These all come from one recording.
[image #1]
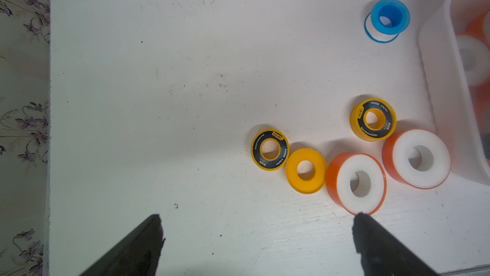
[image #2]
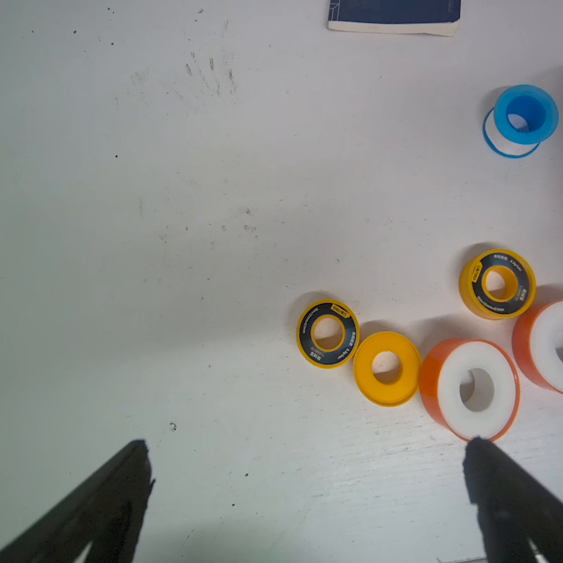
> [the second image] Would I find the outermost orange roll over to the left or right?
right
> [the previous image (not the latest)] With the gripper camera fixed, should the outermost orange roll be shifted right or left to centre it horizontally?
left
